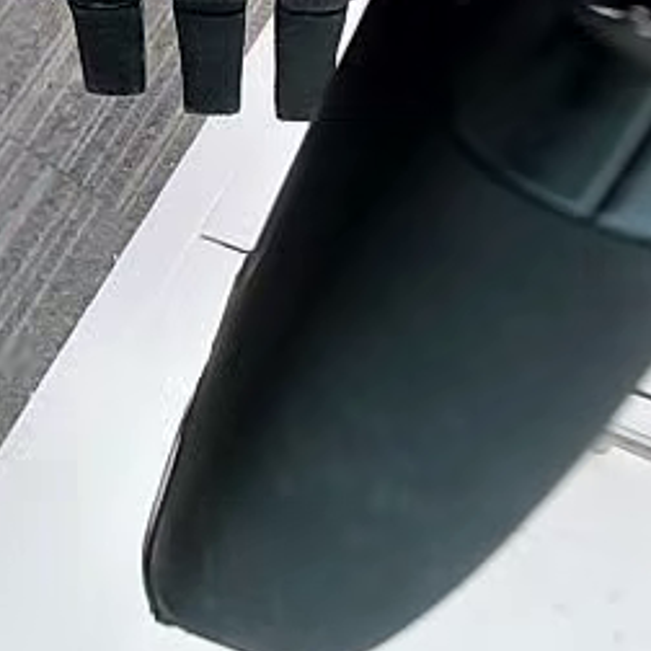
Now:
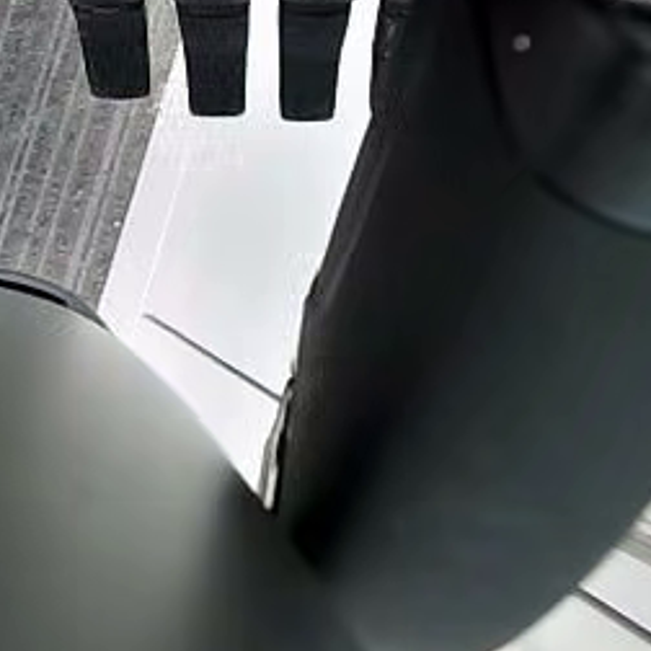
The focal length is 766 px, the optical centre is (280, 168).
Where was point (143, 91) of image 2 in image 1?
on the gripper
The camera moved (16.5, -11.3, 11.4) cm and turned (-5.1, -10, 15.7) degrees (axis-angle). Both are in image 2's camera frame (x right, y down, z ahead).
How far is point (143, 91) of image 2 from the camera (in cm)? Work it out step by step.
Same point in image 1: it moves with the camera, so can't triangulate
Depth ≈ 16.2 cm
